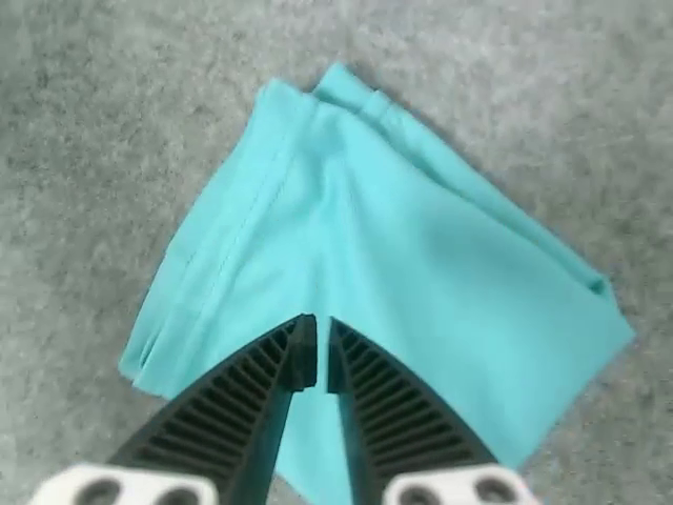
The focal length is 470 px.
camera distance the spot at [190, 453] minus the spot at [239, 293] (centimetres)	-12.6
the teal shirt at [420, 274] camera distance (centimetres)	20.2
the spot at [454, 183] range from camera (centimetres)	20.1
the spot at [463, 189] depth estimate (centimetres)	20.1
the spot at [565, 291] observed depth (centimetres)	19.9
